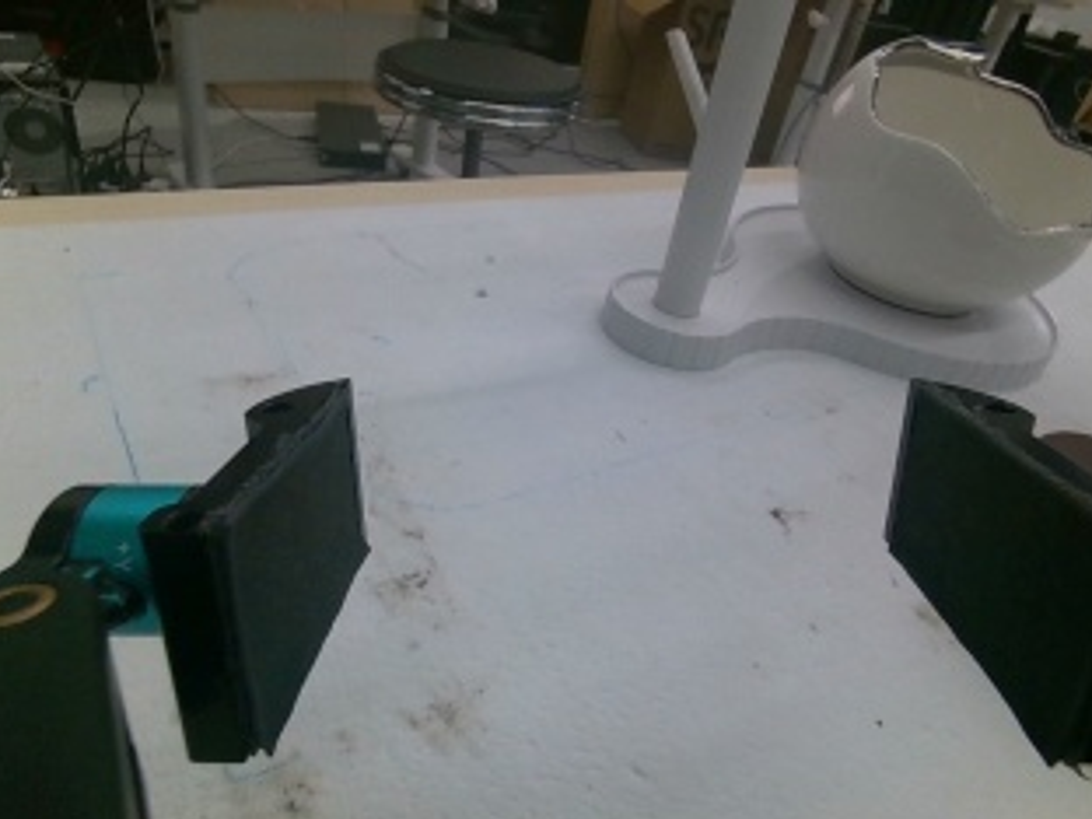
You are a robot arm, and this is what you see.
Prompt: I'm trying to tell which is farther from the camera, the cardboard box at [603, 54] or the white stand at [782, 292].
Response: the cardboard box

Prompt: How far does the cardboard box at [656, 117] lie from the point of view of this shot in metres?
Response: around 2.554 m

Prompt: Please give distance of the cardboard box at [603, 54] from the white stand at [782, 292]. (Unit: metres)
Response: around 2.578 m

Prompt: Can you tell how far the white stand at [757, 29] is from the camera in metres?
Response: around 0.250 m

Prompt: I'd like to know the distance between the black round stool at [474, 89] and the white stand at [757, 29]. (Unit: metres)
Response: around 0.856 m

